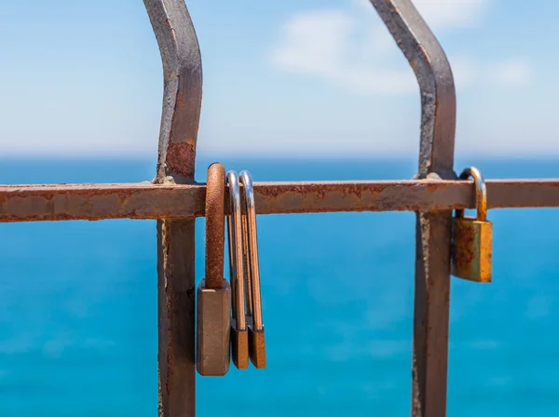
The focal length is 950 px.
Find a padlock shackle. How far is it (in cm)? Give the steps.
Pixel: (252, 250)
Endpoints: (246, 170), (257, 329)
Span in the image = √((257 - 246)² + (329 - 170)²) = 159 px
Real span ≈ 8.6 cm
Distance = focal length × real span / span in the image = 950 × 8.6 / 159 = 51.4 cm
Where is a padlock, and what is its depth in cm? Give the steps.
Pixel: (213, 285)
Endpoints: (211, 374), (215, 164)
Span in the image = √((215 - 211)² + (374 - 164)²) = 210 px
Real span ≈ 11.2 cm
Distance = focal length × real span / span in the image = 950 × 11.2 / 210 = 50.7 cm
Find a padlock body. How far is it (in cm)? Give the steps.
Pixel: (213, 329)
Endpoints: (212, 375), (224, 279)
Span in the image = √((224 - 212)² + (375 - 279)²) = 97 px
Real span ≈ 5.1 cm
Distance = focal length × real span / span in the image = 950 × 5.1 / 97 = 49.9 cm
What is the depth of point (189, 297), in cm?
52.6
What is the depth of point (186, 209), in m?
0.51
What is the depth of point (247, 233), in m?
0.51
